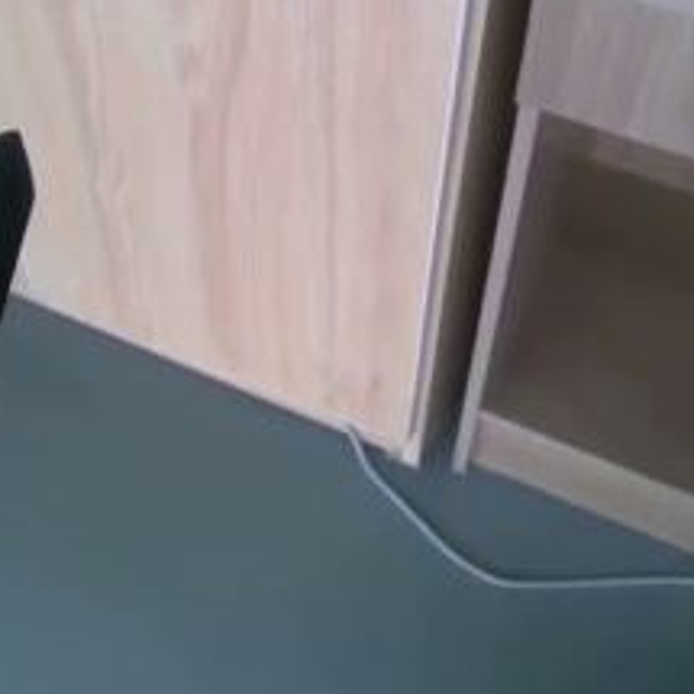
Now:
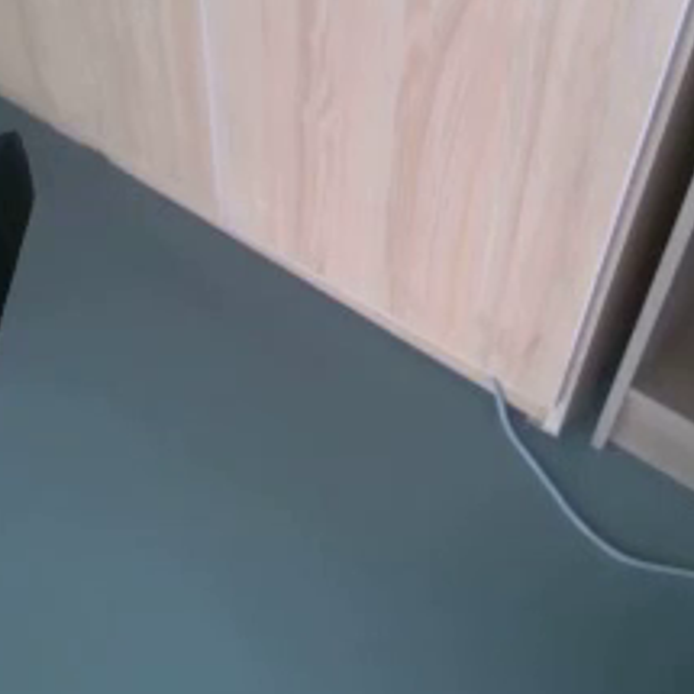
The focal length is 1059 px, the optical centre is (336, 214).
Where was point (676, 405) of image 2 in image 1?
[526, 421]
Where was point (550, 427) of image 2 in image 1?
[409, 460]
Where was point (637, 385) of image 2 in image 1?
[486, 408]
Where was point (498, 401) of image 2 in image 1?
[354, 442]
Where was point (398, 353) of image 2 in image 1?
[245, 408]
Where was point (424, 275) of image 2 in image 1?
[254, 332]
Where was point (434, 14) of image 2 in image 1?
[209, 74]
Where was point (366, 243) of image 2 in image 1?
[189, 307]
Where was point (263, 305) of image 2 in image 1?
[96, 380]
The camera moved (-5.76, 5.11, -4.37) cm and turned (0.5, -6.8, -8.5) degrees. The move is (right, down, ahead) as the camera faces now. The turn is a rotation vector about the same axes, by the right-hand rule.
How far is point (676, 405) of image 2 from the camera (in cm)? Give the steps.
Same point in image 1: (526, 421)
Lens distortion: small
With the camera's turn undone = (526, 421) rotated by (-0.5, 6.8, 8.5) degrees = (624, 472)
Parallax in y = 472 - 405 = 67 px
Pixels from centre = 472 - 214 = 258 px
Depth = (focal length · move down - pixels from centre · move ahead) / parallax = (1059 · 5.11 - 258 · (-4.37)) / 67 = (5411.49 - (-1127.46)) / 67 = 6538.95 / 67 = 97.6 cm
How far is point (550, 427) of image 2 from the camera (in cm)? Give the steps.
Same point in image 1: (409, 460)
Lens distortion: small
With the camera's turn undone = (409, 460) rotated by (-0.5, 6.8, 8.5) degrees = (498, 491)
Parallax in y = 491 - 427 = 64 px
Pixels from centre = 491 - 214 = 277 px
Depth = (focal length · move down - pixels from centre · move ahead) / parallax = (1059 · 5.11 - 277 · (-4.37)) / 64 = (5411.49 - (-1210.49)) / 64 = 6621.98 / 64 = 103.5 cm
